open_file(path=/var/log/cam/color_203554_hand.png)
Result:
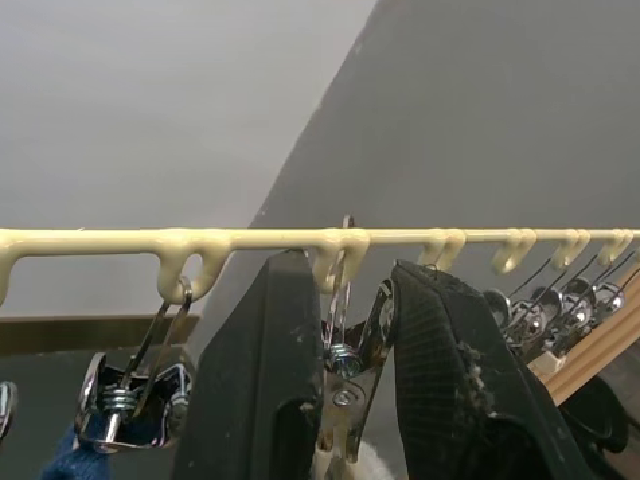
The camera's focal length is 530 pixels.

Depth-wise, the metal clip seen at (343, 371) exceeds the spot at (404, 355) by 2.3 cm.
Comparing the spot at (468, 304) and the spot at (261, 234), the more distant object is the spot at (261, 234).
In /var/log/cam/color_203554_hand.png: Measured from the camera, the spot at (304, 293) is 8.1 cm away.
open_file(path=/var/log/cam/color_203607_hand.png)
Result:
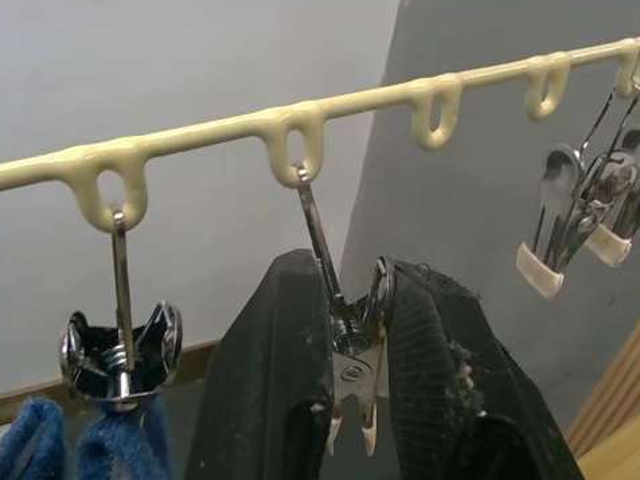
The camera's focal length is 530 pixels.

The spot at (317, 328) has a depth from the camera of 7.3 cm.
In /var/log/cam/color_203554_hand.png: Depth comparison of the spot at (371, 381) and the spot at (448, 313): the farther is the spot at (371, 381).
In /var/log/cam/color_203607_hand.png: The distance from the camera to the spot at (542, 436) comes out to 6.3 cm.
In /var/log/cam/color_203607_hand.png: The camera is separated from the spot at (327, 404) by 6.3 cm.
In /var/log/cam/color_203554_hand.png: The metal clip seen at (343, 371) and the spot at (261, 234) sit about 3.3 cm from each other.
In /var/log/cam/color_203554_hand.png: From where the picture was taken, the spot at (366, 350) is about 11.0 cm away.
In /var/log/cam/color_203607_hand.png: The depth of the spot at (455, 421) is 6.5 cm.
